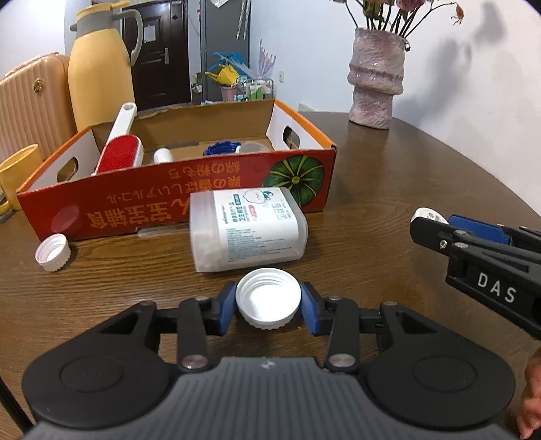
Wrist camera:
How long would a straight line from the yellow thermos jug near (100, 68) to the point at (112, 63) be? A rough figure will do.
Going straight from the yellow thermos jug near (100, 68) to the point at (112, 63) covers 1 in.
Looking at this photo, what's the depth of the spot near (118, 149)? A rough figure will do.
From the viewpoint of this photo, the spot near (118, 149) is 10 in away.
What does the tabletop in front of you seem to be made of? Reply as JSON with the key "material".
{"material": "wood"}
Camera distance of the white screw cap near (268, 298)? A rough figure will do.
Along the camera's viewing axis, the white screw cap near (268, 298) is 6 in out.
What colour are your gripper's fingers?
Black
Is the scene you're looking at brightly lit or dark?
Brightly lit
Depth estimate for the wooden table near (389, 210), please. A rough figure will do.
Along the camera's viewing axis, the wooden table near (389, 210) is 10 in out.
